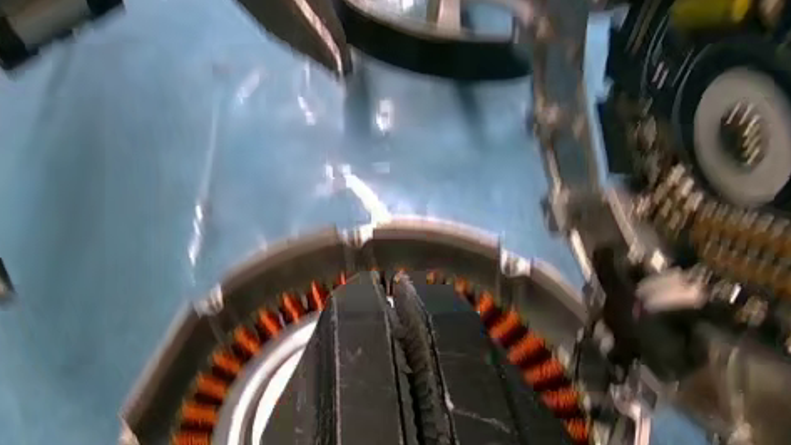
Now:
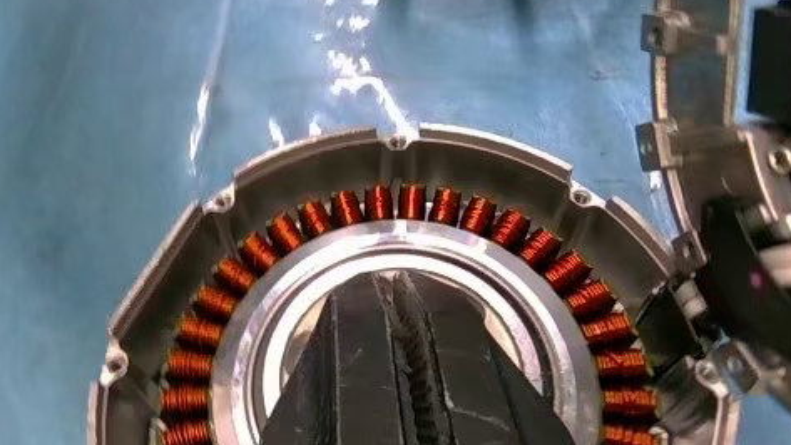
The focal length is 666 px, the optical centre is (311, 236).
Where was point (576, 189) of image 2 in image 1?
[504, 263]
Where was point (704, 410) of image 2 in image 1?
[631, 432]
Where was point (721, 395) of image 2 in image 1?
[637, 415]
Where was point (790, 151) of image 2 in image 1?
[650, 207]
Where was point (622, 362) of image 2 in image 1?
[558, 399]
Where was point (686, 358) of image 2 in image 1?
[610, 388]
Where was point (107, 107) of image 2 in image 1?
[116, 236]
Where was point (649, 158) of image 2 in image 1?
[559, 225]
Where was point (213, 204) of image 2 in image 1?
[202, 309]
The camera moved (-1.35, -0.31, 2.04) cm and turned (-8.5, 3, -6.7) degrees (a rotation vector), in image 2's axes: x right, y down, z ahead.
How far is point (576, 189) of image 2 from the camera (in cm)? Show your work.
In image 1: (504, 263)
Lens distortion: small
With the camera's turn undone = (504, 263) rotated by (8.5, -3, 6.7) degrees = (469, 185)
Disparity in x = 469 - 576 = -107 px
Pixels from centre = 469 - 311 = 158 px
Depth = (focal length * move right - pixels from centre * move ahead) / disparity = (666 * (-1.35) - 158 * 2.04) / (-107) = (-899.1 - 322.32) / (-107) = -1221.42 / (-107) = 11.4 cm
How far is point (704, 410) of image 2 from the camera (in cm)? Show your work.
In image 1: (631, 432)
Lens distortion: small
With the camera's turn undone = (631, 432) rotated by (8.5, -3, 6.7) degrees = (561, 357)
Disparity in x = 561 - 704 = -143 px
Pixels from centre = 561 - 311 = 250 px
Depth = (focal length * move right - pixels from centre * move ahead) / disparity = (666 * (-1.35) - 250 * 2.04) / (-143) = (-899.1 - 510) / (-143) = -1409.1 / (-143) = 9.9 cm
